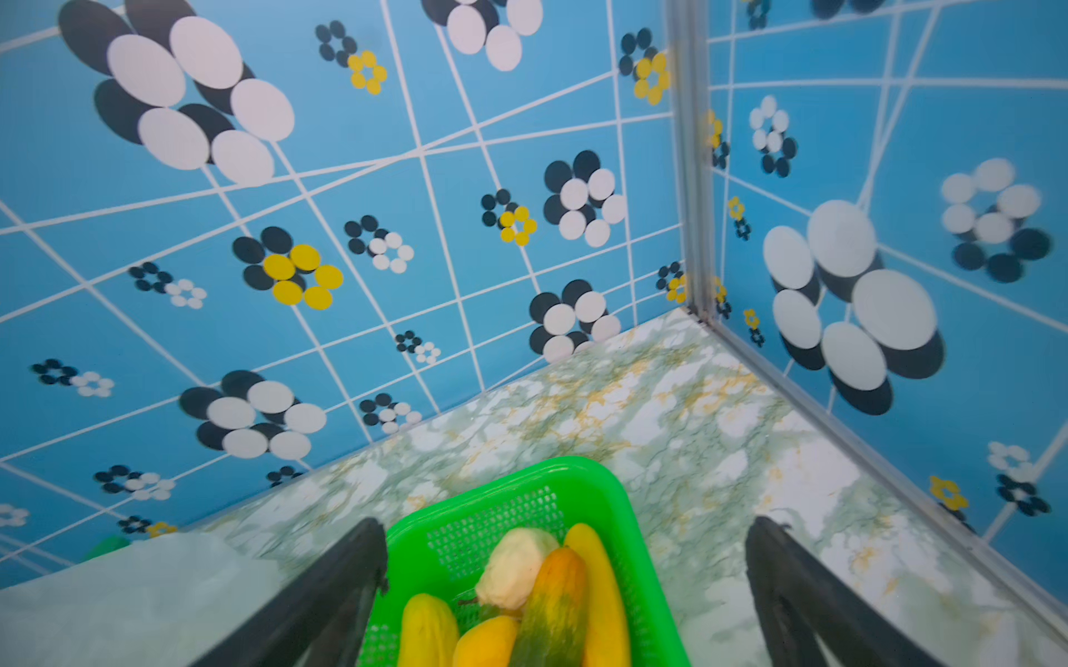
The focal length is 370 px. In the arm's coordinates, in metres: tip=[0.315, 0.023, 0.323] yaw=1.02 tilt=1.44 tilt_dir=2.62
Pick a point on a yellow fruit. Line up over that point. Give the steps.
Yellow fruit: pixel (606, 633)
Going straight down, the gripper lands: below the picture
Gap right in the picture ≈ -0.031 m
Gap up in the picture ≈ 0.063 m
Picture right, in the arm's axes = (cos(yaw), sin(yaw)) = (cos(1.02), sin(1.02)) = (0.523, 0.852)
Picture up, in the arm's axes = (-sin(yaw), cos(yaw)) = (-0.852, 0.523)
Move = gap right × picture right + gap up × picture up = -0.031 × (0.523, 0.852) + 0.063 × (-0.852, 0.523) = (-0.070, 0.007) m
Goal = tip + move = (0.315, 0.023) + (-0.070, 0.007) = (0.245, 0.030) m
Distance to move = √((-0.070)² + 0.007²) = 0.070 m
Already lined up (within 0.02 m)? 0.070 ≥ 0.02, so no
